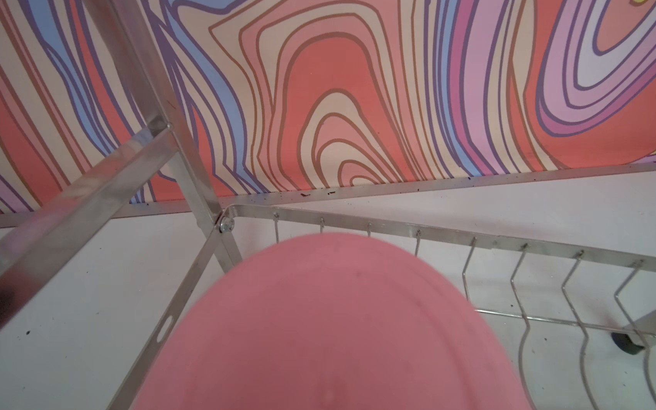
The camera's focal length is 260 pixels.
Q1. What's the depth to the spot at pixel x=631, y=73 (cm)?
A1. 28.2 centimetres

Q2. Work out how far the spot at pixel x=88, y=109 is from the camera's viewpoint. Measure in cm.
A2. 24.7 centimetres

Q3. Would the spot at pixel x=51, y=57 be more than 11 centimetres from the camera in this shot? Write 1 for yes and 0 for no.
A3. 1

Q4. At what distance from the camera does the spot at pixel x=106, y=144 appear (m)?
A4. 0.271 metres

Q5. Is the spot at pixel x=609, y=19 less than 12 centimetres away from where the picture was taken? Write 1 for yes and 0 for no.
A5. 0

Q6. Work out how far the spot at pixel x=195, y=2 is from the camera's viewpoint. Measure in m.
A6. 0.204 metres

